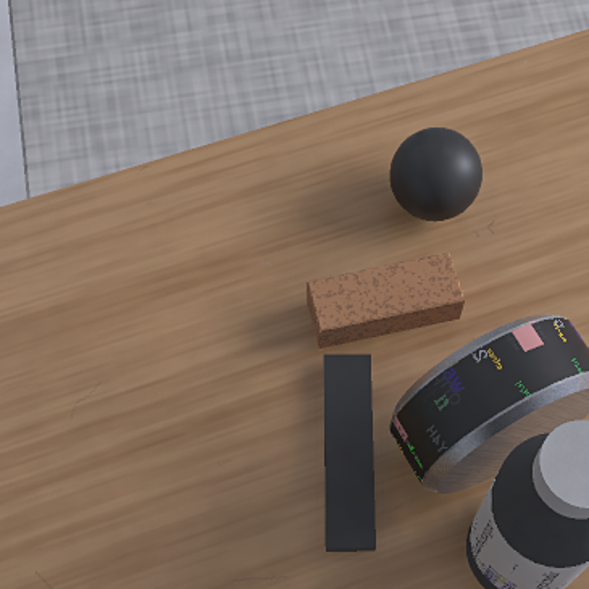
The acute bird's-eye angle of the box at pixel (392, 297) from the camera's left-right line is 13°.
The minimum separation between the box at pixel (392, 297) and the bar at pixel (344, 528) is 0.6 cm.
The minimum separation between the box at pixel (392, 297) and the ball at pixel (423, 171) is 1.9 cm.
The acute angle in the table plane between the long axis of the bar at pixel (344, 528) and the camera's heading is 2°.
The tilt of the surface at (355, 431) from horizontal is 0°.
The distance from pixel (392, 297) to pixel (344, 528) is 10.4 cm.
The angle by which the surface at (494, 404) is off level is 19°.
